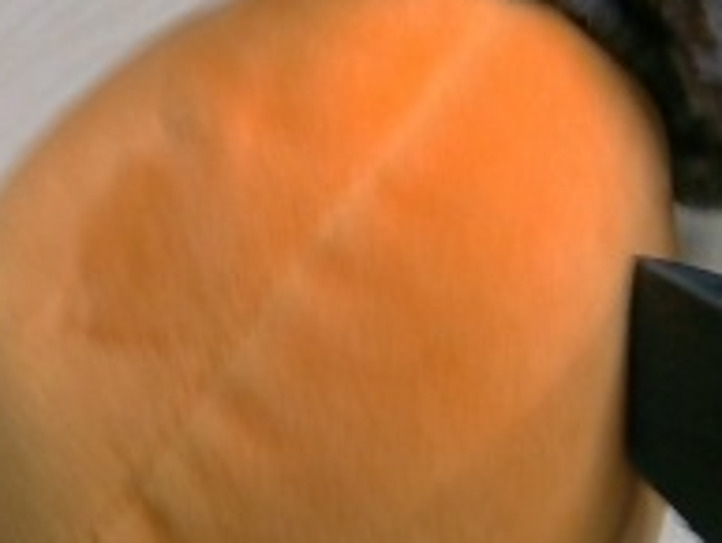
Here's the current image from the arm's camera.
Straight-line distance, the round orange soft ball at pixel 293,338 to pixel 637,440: 0.039 m.
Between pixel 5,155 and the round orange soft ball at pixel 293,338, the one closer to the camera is the round orange soft ball at pixel 293,338.
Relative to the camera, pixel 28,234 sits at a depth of 0.096 m.
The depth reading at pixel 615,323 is 0.095 m.
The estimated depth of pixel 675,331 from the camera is 0.090 m.
